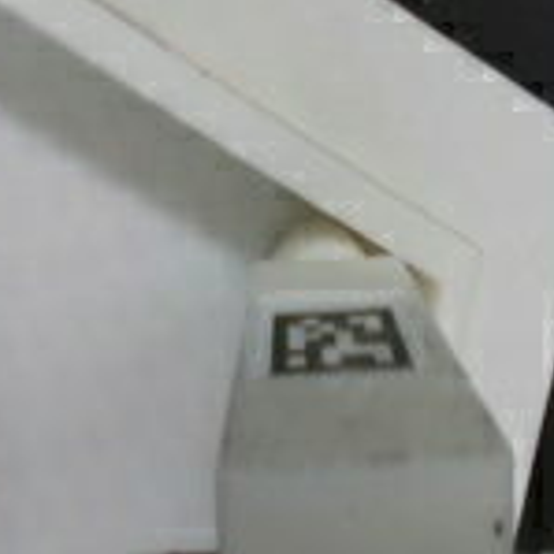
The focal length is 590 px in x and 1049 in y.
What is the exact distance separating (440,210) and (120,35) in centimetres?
6.9

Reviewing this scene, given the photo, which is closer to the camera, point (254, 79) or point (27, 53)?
point (254, 79)

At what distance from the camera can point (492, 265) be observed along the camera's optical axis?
124mm

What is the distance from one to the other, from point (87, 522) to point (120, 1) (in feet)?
0.255

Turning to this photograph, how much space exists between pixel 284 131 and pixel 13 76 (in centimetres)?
7.0

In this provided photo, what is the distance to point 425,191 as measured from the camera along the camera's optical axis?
12.3 centimetres

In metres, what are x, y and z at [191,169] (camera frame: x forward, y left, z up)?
(0.147, 0.021, 0.015)

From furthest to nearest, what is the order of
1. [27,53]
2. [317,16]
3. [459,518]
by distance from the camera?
[27,53] → [317,16] → [459,518]

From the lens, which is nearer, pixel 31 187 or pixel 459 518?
pixel 459 518

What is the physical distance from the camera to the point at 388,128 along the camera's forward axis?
122 millimetres

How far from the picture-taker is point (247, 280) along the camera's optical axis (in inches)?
5.86

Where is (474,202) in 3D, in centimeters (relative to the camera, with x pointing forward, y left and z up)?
(12.3, -4.2, 0.9)

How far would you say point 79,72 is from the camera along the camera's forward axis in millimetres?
145

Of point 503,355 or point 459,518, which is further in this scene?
point 503,355

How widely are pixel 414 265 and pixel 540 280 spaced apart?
2.8 centimetres

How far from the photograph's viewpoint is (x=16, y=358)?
15.1cm

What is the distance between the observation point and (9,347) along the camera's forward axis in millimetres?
151

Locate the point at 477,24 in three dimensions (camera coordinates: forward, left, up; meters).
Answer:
(0.145, -0.050, 0.036)

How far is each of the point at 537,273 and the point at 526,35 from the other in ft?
0.133

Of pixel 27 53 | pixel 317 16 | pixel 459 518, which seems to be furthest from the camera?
pixel 27 53

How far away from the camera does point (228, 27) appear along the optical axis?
120mm

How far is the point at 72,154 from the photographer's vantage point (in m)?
0.147
